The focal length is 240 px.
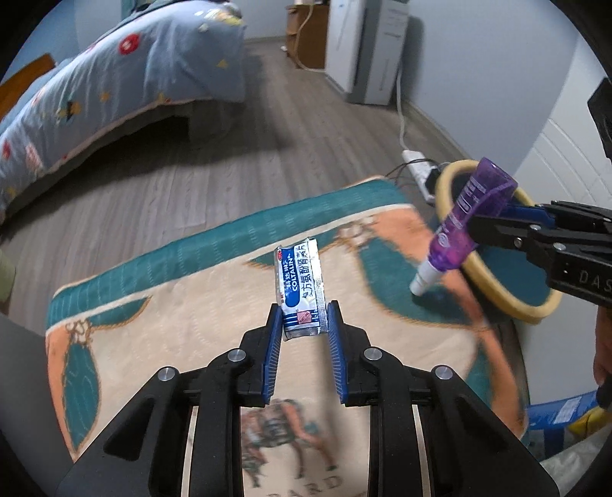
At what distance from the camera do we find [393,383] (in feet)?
0.20

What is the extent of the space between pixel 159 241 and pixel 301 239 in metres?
0.45

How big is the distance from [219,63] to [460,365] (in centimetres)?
78.0

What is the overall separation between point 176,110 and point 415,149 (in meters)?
0.82

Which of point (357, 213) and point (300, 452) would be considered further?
point (357, 213)

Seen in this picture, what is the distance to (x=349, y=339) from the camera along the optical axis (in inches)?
3.39

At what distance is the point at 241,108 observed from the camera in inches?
27.59

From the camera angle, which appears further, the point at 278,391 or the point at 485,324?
the point at 485,324

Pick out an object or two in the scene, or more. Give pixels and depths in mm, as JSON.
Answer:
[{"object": "flat blue-and-white foil sachet", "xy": [300, 291], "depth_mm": 125}, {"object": "yellow-rimmed bin", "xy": [497, 294], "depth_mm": 178}, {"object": "bottle", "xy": [461, 226], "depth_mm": 128}, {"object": "patterned cloth", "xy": [184, 325], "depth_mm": 184}]

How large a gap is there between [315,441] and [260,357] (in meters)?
0.13

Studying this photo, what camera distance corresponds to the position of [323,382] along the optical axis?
0.17 meters

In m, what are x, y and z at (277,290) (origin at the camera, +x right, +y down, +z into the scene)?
(-0.016, 0.021, 0.129)

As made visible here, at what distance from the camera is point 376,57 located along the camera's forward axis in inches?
28.17

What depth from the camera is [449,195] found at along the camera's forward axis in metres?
0.24

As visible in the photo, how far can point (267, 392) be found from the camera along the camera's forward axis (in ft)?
0.21

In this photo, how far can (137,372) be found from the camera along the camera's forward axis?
0.16 meters

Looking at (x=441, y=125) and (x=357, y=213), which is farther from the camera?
(x=441, y=125)

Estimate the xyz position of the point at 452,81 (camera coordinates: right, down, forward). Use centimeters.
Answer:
(54.1, -63.5, 56.9)
